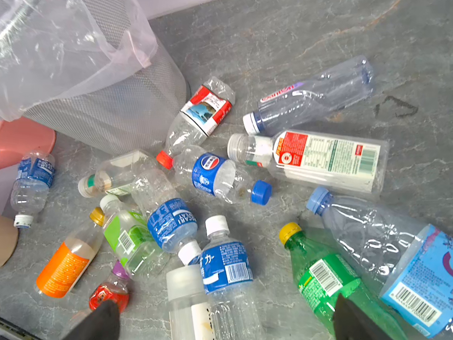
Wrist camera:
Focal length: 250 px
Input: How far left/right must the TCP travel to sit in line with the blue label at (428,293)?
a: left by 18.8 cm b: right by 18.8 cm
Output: b
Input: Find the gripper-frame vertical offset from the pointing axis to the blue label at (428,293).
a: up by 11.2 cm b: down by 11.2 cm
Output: b
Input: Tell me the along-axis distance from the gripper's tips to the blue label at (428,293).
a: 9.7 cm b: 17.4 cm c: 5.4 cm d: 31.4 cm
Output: a
